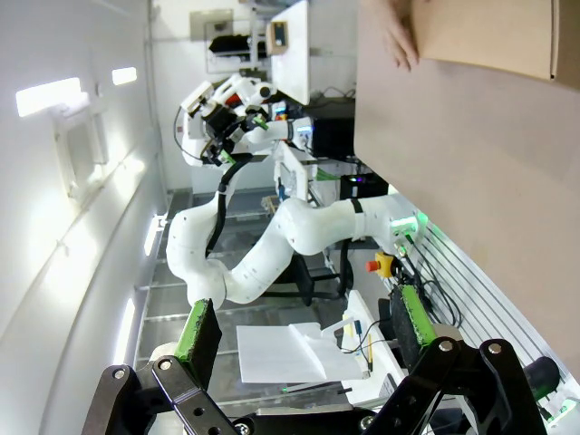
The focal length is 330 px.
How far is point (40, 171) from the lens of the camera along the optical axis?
2.10m

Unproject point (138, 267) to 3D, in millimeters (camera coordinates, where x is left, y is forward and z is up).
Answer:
(2295, 4450, -653)

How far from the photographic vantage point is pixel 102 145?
3.55 meters

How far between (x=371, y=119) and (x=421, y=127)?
0.809ft

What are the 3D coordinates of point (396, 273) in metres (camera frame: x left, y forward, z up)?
(-0.289, 0.895, -0.141)

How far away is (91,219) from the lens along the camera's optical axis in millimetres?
3088

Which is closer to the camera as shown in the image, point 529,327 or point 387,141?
point 529,327

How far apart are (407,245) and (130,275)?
416.9 cm

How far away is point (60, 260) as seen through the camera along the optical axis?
2309 millimetres

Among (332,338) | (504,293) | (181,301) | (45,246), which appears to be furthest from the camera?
(181,301)

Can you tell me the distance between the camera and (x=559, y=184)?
313 millimetres

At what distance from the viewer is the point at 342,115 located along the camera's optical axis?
1.92 m

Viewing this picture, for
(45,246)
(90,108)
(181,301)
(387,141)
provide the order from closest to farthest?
1. (387,141)
2. (45,246)
3. (90,108)
4. (181,301)

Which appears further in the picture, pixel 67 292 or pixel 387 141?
pixel 67 292

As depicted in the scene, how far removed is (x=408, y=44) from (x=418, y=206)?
327 mm

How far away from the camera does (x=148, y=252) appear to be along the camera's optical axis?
5040 mm

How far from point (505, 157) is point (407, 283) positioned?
1.660ft

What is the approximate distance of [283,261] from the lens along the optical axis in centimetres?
87.4

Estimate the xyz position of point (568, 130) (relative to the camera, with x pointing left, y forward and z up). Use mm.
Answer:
(-329, 286, 111)

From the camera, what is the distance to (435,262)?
749 mm

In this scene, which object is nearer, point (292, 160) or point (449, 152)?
point (449, 152)

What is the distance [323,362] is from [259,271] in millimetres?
357

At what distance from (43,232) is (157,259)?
313.4cm
